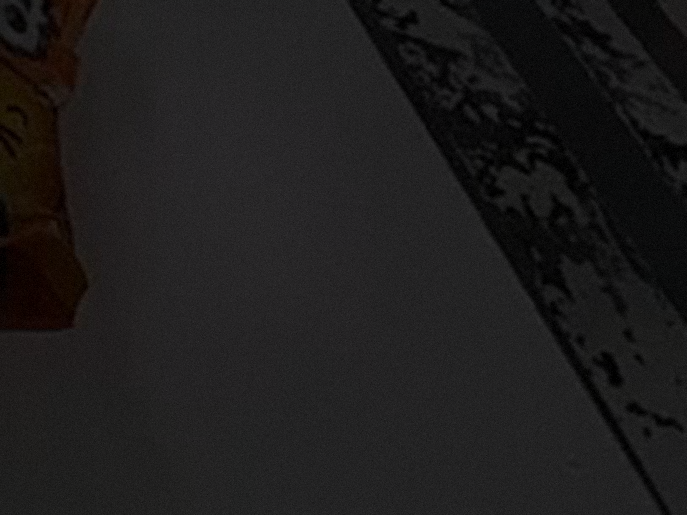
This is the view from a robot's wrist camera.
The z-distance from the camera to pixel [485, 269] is 0.38 m.
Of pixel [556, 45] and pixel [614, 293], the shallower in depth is pixel [614, 293].
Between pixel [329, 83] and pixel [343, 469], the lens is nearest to pixel [343, 469].
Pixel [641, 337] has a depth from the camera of 1.73 m.
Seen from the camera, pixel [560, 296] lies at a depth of 1.66 m.
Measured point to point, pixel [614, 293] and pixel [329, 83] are 1.50 m apart.
